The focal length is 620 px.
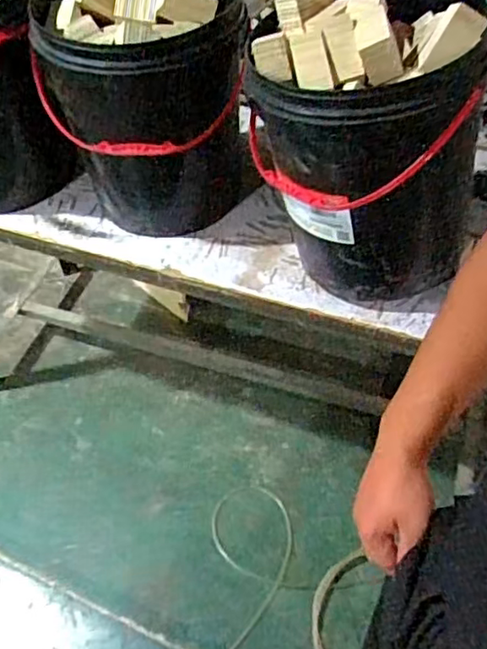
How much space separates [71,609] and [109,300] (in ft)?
3.236

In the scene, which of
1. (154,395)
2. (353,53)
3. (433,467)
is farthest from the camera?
(154,395)

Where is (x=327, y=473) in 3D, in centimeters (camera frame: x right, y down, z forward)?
(22.6, 39.9, 166.7)

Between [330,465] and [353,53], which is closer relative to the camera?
[353,53]

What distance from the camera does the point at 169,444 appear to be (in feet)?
5.879

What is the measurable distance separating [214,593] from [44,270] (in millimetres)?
1173

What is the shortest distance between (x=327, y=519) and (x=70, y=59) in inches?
48.80

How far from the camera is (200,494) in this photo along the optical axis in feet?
5.532

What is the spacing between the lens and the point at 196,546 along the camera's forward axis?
160.6cm

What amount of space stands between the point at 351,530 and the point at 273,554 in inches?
8.27

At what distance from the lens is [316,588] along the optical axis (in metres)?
1.498

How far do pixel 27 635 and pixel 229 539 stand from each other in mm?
525

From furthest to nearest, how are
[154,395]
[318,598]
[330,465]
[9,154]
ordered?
1. [154,395]
2. [330,465]
3. [318,598]
4. [9,154]

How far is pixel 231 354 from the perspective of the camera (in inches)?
72.66

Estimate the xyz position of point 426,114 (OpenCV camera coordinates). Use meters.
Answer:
(0.217, -0.249, 0.718)

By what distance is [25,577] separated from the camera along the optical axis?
1.588 metres

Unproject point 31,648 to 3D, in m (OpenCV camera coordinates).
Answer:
(-0.498, 0.762, 1.498)

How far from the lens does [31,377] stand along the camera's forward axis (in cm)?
203.3

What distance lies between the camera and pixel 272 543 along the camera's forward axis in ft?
5.162

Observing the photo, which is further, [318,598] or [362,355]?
[362,355]

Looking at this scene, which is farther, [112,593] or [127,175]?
[112,593]

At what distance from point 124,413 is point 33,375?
39.9 centimetres

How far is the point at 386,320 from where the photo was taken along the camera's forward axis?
99.7cm
